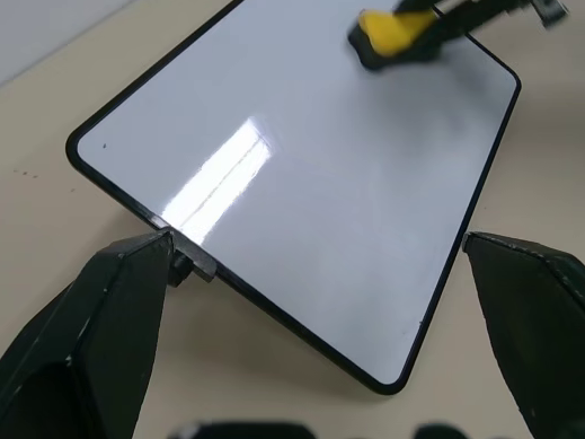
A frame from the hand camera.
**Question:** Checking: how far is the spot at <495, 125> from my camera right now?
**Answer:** The spot at <495, 125> sits about 12 in away.

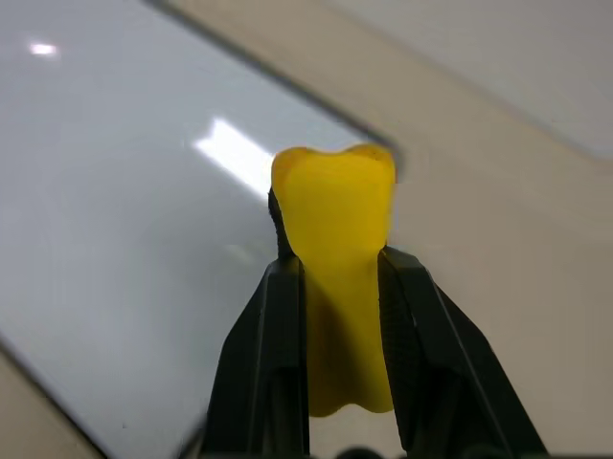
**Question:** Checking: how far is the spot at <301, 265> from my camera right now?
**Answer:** The spot at <301, 265> sits about 4 in away.

